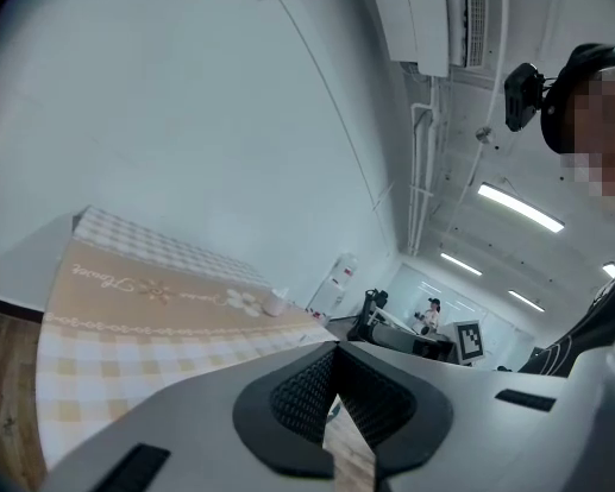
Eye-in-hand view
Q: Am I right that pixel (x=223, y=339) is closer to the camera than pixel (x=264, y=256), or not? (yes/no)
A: Yes.
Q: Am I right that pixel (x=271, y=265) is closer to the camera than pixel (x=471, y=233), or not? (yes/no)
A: Yes.
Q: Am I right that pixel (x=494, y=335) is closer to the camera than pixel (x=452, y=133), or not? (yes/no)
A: No.
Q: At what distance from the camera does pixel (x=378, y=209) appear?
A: 2.67 metres.
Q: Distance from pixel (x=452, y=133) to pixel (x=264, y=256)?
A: 3.02 metres.
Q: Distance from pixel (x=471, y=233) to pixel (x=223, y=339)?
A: 5.28 metres.
